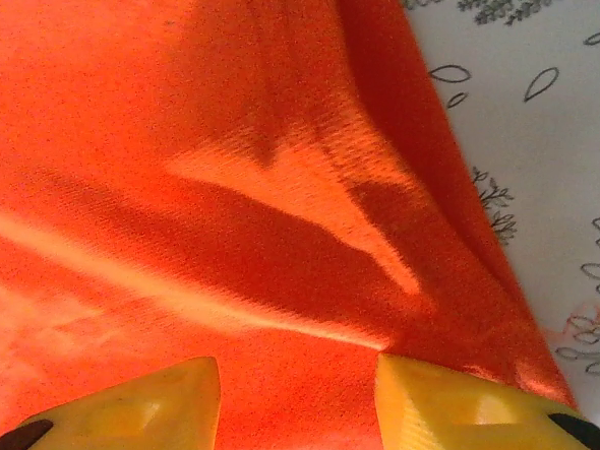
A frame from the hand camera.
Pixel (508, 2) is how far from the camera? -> 62 mm
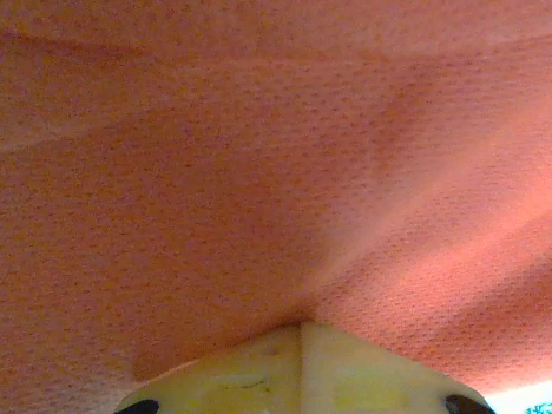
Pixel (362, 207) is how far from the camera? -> 83 mm
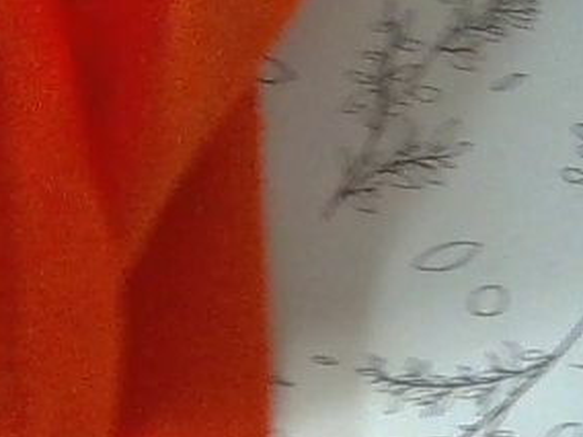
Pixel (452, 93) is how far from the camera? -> 137 mm
